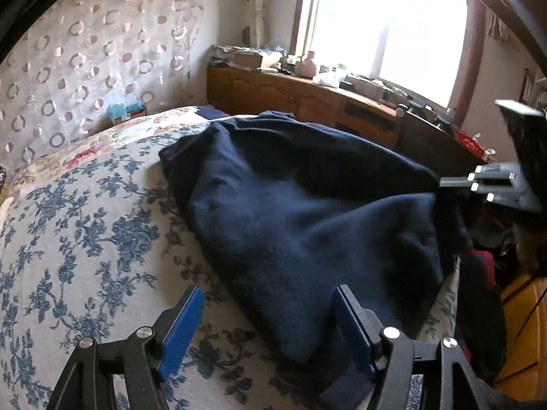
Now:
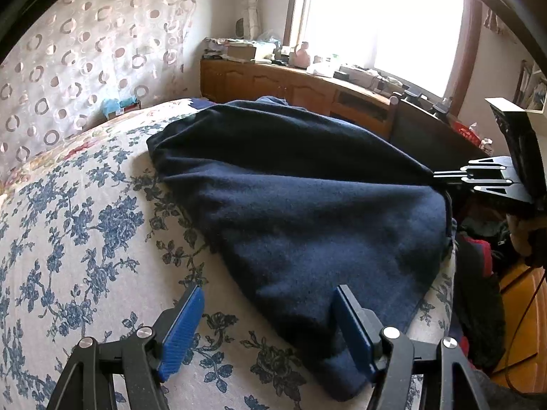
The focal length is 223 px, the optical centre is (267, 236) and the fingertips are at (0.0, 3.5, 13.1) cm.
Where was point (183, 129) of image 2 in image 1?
[195, 143]
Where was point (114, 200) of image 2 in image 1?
[128, 212]
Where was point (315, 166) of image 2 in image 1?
[322, 178]
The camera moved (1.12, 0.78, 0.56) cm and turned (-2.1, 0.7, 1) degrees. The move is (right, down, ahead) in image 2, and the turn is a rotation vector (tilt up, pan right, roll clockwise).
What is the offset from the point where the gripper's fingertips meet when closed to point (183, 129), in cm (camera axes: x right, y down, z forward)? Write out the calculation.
In image 1: (195, 143)
Lens distortion: too large to triangulate
Depth: about 22.2 cm
Right of the camera: about -9.7 cm
Down from the camera: about -12.2 cm
From the fingertips = (right, down, depth) - fingertips = (-9.7, -12.2, 22.2) - (0.0, 3.5, 13.1) = (-9.7, -15.7, 9.1) cm
If I closed now, would that point be between the fingertips? no
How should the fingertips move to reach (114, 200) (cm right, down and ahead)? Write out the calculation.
In image 1: (128, 212)
Lens distortion: too large to triangulate
Depth: about 18.9 cm
Right of the camera: about -15.7 cm
Down from the camera: about -3.7 cm
From the fingertips = (right, down, depth) - fingertips = (-15.7, -3.7, 18.9) - (0.0, 3.5, 13.1) = (-15.7, -7.2, 5.8) cm
If I closed now, would that point be between the fingertips? no
